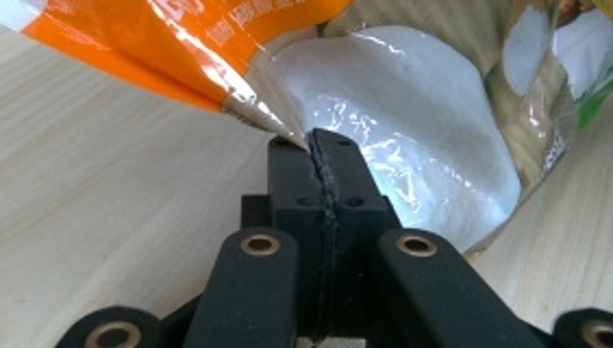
Measured from the camera, the closer of point <255, 88> and point <135, 255> is point <255, 88>.
Point <118, 131> is at a depth of 18.9 centimeters.
Between point <364, 307> and point <431, 5>, the more distant from the lens is point <431, 5>.
The distance from the camera to point <179, 179> is 18.3 centimeters.
A straight line from point <364, 307> to point <118, 131> would be 14.3 centimeters long.
In this image, the depth of point <353, 170> is roughly 9.3 centimeters.
From point <179, 179> to point <255, 88> it is 10.3 centimeters.
